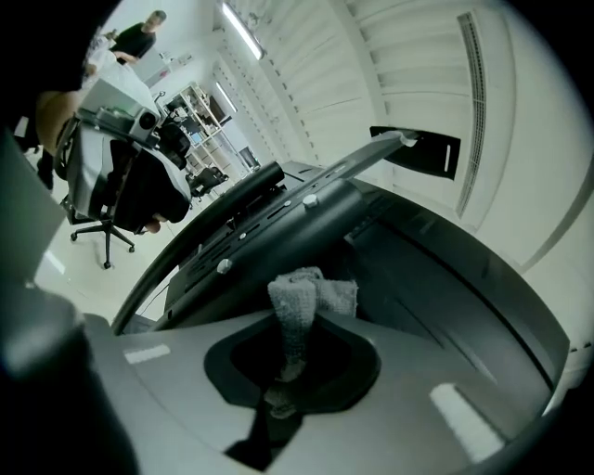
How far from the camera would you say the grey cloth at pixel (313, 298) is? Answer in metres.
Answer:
0.081 metres
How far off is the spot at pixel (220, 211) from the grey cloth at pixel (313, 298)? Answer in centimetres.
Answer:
26.5 centimetres
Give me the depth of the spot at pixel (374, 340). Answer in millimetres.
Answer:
50 millimetres
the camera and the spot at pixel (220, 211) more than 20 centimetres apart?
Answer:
yes
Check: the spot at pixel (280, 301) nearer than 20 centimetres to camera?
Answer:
yes
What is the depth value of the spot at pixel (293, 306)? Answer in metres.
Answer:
0.079 metres
